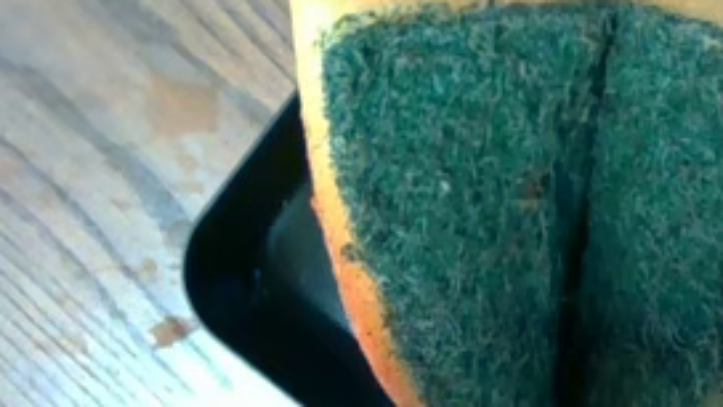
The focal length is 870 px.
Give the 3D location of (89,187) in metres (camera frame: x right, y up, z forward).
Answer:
(-0.088, 0.005, 0.316)

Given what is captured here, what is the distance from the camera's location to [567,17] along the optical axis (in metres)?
0.07

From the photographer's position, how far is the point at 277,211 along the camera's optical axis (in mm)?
291

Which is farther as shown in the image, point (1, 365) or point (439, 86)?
point (1, 365)

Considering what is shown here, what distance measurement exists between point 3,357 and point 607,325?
29.5 centimetres

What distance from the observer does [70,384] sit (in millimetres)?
323

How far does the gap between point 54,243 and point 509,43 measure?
0.27 meters

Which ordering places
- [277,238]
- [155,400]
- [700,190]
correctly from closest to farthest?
[700,190] < [277,238] < [155,400]

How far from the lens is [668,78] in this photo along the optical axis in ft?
0.23

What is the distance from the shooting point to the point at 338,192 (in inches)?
2.97

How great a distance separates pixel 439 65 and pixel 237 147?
23.2 centimetres

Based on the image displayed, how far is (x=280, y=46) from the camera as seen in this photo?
0.967 ft

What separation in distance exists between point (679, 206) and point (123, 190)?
263mm

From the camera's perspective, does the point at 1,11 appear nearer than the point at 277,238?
No

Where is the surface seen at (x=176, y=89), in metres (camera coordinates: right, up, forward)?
(-0.059, 0.038, 0.305)

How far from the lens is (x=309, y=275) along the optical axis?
0.29m

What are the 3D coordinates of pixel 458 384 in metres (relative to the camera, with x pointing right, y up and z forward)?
(0.008, -0.015, 0.073)

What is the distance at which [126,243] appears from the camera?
314mm

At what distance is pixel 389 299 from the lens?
7.4 centimetres

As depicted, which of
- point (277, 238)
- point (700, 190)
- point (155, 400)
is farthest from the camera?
point (155, 400)

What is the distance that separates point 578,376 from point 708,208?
0.02 m
